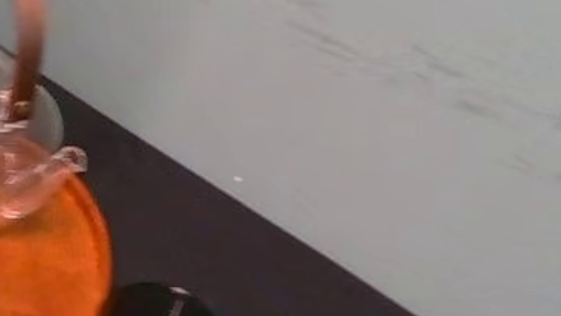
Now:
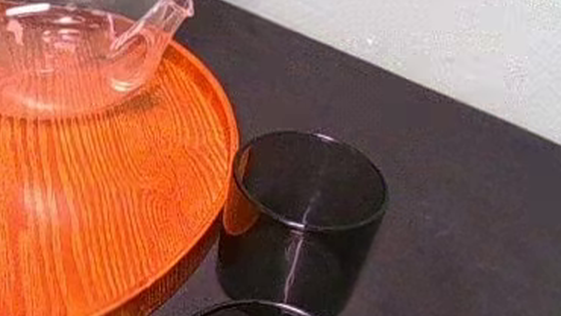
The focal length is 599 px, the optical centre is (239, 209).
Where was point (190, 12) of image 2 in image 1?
[82, 167]
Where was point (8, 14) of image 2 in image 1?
out of view
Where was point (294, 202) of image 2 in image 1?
out of view
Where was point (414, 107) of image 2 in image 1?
[268, 245]
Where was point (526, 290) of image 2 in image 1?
out of view
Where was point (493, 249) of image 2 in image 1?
out of view
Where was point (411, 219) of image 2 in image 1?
out of view
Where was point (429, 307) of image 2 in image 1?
out of view
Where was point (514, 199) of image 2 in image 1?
out of view
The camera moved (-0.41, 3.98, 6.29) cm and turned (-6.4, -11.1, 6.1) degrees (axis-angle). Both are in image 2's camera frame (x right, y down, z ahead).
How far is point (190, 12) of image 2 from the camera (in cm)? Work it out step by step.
Same point in image 1: (82, 167)
Lens distortion: small
With the camera's turn undone = (82, 167) rotated by (6.4, 11.1, -6.1) degrees = (193, 112)
Parallax in y = 112 - 12 = 100 px
Pixels from centre = 112 - 209 = -97 px
Depth = (focal length * move down - pixels from centre * move ahead) / parallax = (599 * 3.98 - (-97) * 6.29) / 100 = (2384.02 - (-610.13)) / 100 = 2994.15 / 100 = 29.9 cm
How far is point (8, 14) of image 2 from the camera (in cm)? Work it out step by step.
Same point in image 1: out of view, so can't triangulate
Depth by eye: about 30.4 cm
